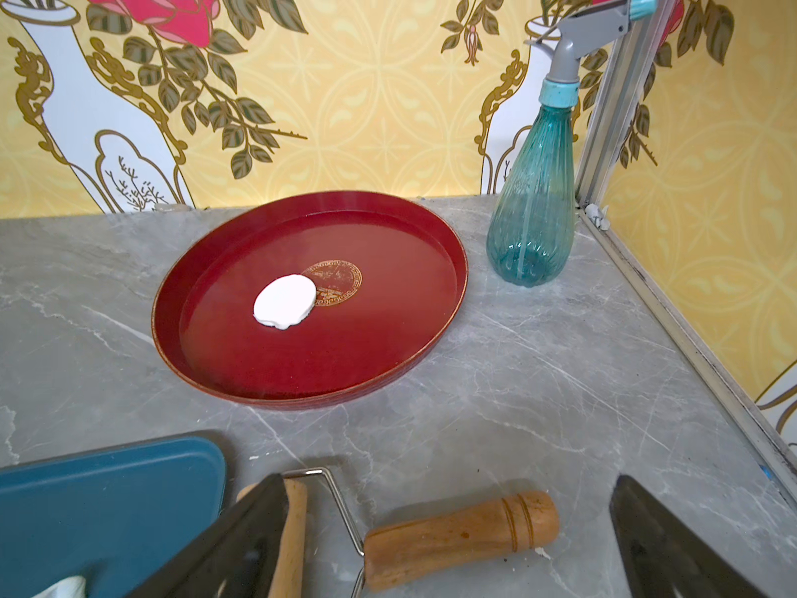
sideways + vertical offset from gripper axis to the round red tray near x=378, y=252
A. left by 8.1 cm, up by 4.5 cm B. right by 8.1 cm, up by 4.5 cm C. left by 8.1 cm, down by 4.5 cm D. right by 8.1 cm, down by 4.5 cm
C. left by 8.1 cm, down by 4.5 cm

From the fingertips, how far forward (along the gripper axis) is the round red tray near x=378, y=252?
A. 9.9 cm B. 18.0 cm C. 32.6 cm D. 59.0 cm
C. 32.6 cm

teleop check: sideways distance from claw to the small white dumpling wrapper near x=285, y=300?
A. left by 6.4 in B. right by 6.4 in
A. left by 6.4 in

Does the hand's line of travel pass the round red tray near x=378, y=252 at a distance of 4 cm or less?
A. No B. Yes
A. No

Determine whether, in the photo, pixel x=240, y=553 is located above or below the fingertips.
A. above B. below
B. below

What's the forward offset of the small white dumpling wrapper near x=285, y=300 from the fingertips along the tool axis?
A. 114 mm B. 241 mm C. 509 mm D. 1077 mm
B. 241 mm

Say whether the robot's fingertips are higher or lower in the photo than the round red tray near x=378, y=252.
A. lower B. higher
A. lower

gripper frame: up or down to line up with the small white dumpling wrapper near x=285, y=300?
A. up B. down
B. down

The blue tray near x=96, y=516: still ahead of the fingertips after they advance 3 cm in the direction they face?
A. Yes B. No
A. Yes

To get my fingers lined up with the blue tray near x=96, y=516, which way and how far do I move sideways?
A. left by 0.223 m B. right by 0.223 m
A. left by 0.223 m

